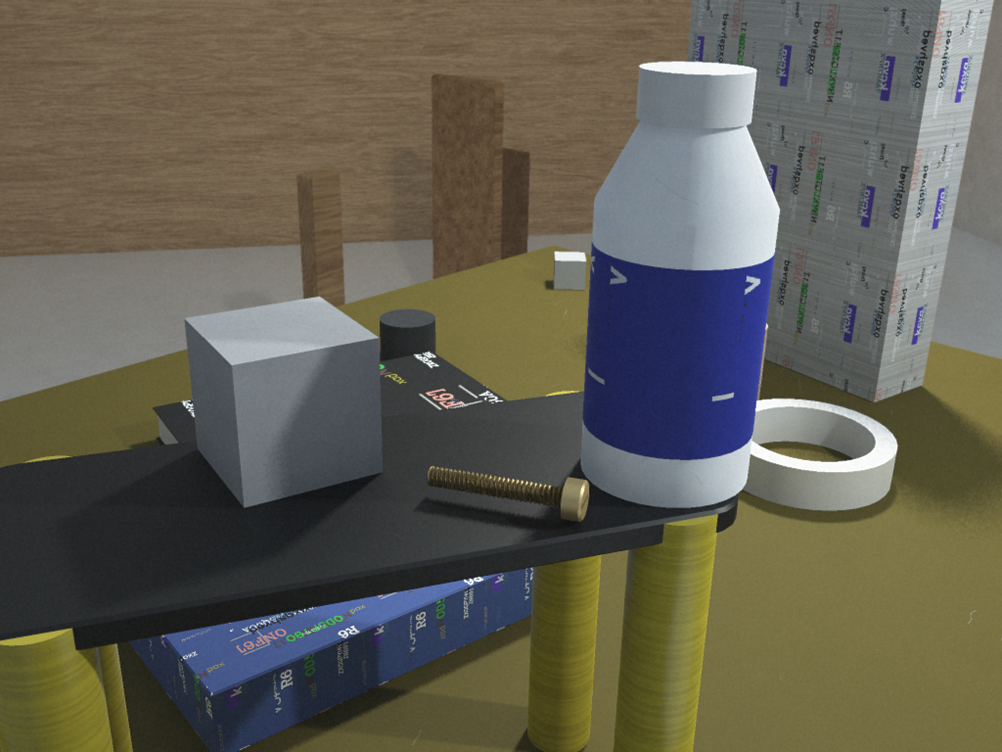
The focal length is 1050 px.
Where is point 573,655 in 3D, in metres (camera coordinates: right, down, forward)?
(0.027, 0.103, 0.385)

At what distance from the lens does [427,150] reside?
3997mm

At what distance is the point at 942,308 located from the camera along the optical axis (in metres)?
3.45

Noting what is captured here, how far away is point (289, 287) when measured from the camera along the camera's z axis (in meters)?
3.53

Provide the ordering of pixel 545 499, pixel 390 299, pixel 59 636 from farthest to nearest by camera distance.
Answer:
pixel 390 299
pixel 545 499
pixel 59 636

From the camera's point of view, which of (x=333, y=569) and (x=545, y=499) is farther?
(x=545, y=499)

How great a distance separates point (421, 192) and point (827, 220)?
3430mm

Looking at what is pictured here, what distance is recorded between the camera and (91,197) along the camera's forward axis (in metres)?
3.79

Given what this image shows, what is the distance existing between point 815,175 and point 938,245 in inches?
3.69

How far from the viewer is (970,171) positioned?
4352 mm

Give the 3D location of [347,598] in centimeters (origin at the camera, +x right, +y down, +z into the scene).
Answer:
(-3.8, 5.5, 26.1)

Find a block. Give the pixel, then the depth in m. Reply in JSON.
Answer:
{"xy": [569, 270], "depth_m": 0.937}

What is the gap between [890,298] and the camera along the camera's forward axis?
2.267ft

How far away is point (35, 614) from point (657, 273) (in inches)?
6.70

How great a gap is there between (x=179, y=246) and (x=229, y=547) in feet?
12.69

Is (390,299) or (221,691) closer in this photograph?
(221,691)

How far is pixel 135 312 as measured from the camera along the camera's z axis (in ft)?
10.71

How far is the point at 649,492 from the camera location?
0.29 m
